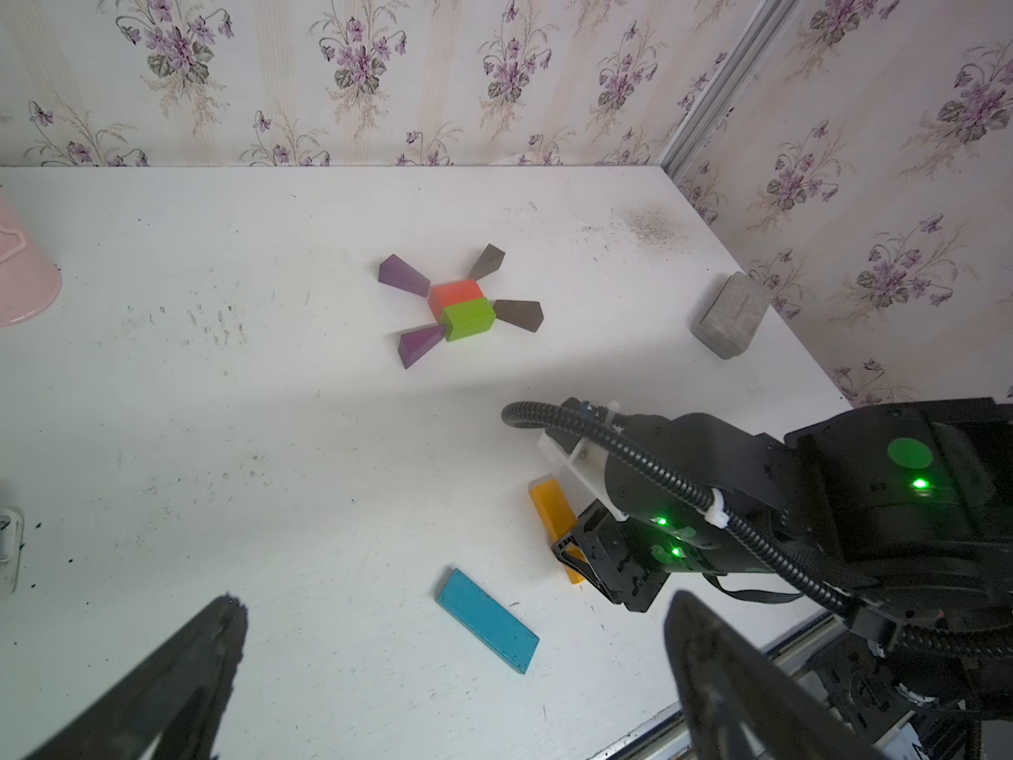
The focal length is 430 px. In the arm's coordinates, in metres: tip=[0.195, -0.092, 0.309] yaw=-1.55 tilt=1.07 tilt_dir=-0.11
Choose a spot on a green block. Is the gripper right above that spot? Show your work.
Green block: at (468, 318)
Where the gripper would land: (369, 659)
Offset right in the picture ≈ 0.080 m
Offset up in the picture ≈ 0.317 m
Picture right, in the arm's axes = (cos(yaw), sin(yaw)) = (cos(-1.55), sin(-1.55)) = (0.021, -1.000)
Picture up, in the arm's axes = (-sin(yaw), cos(yaw)) = (1.000, 0.021)
Move = offset right × picture right + offset up × picture up = 0.080 × (0.021, -1.000) + 0.317 × (1.000, 0.021) = (0.319, -0.073) m
New position = tip + move = (0.195, -0.092) + (0.319, -0.073) = (0.514, -0.165) m
Distance to move = √(0.319² + (-0.073)²) = 0.327 m
Lined up (within 0.02 m)? 0.327 ≥ 0.02, so no
